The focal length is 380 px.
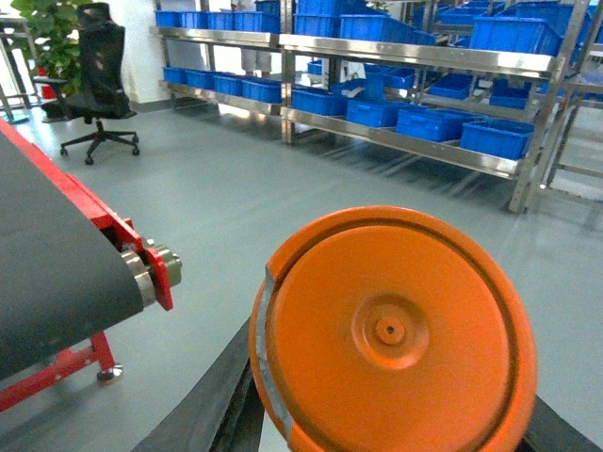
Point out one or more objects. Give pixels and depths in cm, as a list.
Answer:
- round orange cap (391, 330): 6.6 cm

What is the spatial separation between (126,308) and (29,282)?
4.43 inches

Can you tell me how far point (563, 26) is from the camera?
81.20 inches

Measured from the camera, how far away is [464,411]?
0.063 metres

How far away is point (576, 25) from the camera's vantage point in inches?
72.91

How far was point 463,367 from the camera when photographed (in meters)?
0.065

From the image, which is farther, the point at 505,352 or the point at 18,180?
the point at 18,180

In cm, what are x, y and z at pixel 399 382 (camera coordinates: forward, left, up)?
(6.5, -1.6, -2.5)

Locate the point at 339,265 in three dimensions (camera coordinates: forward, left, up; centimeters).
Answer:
(6.7, -0.5, -0.5)

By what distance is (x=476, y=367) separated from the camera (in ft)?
0.211

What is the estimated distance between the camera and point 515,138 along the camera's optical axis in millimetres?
2133

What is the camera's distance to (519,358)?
0.064 meters

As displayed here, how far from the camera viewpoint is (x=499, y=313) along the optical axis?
0.066 m

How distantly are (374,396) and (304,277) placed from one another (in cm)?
2.4

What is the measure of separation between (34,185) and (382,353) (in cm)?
81.9

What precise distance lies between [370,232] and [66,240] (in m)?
0.583

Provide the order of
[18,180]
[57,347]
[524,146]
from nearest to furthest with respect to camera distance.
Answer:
[57,347]
[18,180]
[524,146]

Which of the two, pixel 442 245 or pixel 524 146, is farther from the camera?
pixel 524 146
